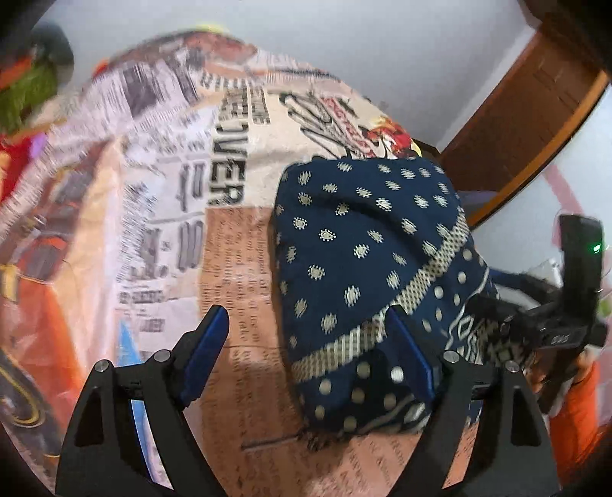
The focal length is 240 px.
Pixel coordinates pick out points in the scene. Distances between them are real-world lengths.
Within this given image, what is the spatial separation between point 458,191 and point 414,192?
1799 mm

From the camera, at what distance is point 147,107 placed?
295 mm

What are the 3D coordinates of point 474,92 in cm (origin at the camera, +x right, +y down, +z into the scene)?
(147.2, -135.5, 133.1)

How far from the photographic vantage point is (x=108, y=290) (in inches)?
7.40

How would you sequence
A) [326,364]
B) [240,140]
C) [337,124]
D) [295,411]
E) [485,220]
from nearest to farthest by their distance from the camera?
[326,364]
[295,411]
[240,140]
[337,124]
[485,220]

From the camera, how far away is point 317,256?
16.6 cm

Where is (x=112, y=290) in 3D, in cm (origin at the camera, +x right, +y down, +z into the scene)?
(-21.5, 4.9, 19.1)

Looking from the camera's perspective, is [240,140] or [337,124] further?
[337,124]

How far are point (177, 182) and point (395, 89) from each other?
5.698ft

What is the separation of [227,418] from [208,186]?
23.7cm

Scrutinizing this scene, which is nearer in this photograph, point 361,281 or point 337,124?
point 361,281

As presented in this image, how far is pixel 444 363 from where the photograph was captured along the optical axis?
64mm

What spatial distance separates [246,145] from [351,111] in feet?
0.962

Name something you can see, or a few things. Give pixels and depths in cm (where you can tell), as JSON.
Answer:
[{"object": "newspaper-print bedspread", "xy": [236, 268], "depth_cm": 22.0}, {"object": "navy garment", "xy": [356, 245], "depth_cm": 16.1}, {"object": "wooden door", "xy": [516, 134]}]

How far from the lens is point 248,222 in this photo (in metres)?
0.247

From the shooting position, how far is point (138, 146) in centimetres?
22.4

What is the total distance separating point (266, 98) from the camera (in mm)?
328

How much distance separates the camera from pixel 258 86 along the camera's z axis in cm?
41.4
